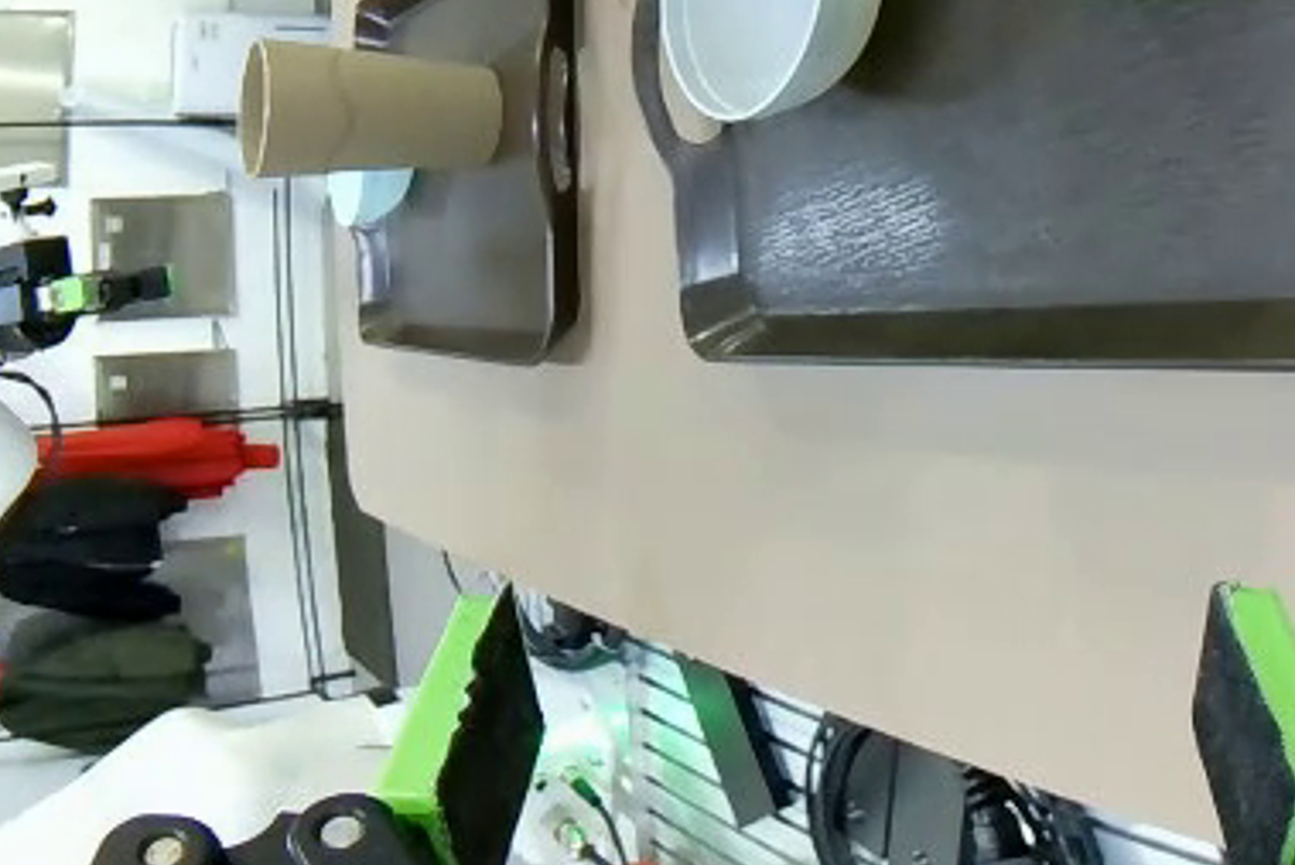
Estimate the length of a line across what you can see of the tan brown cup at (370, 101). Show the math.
True span ≈ 7.2 cm
Endpoints: (370, 52), (370, 169)
Span in pixels = 169 - 52 = 117 px
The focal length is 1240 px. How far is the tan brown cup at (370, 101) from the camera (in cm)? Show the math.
Distance from the camera = focal length * true span / span in pixels = 1240 * 7.2 / 117 = 76.3 cm
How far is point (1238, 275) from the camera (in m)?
0.360
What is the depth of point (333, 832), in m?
0.094
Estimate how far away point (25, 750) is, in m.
3.426
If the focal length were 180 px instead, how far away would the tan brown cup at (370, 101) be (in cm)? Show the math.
Distance from the camera = focal length * true span / span in pixels = 180 * 7.2 / 117 = 11.1 cm
